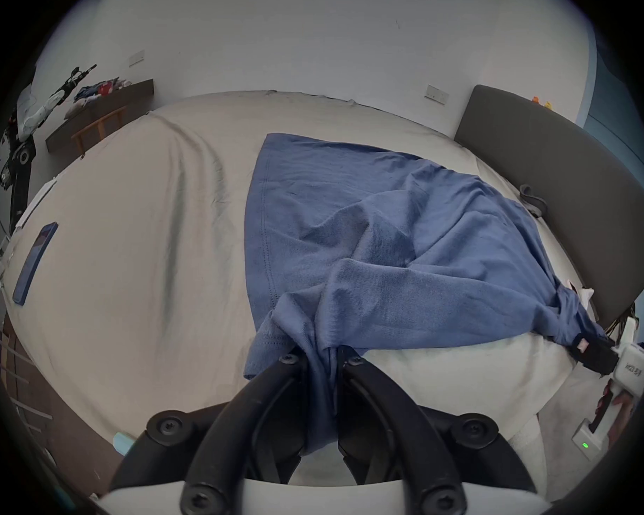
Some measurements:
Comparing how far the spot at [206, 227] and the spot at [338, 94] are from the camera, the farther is the spot at [338, 94].
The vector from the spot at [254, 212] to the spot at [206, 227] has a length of 1.9 in.
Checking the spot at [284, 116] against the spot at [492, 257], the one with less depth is the spot at [492, 257].
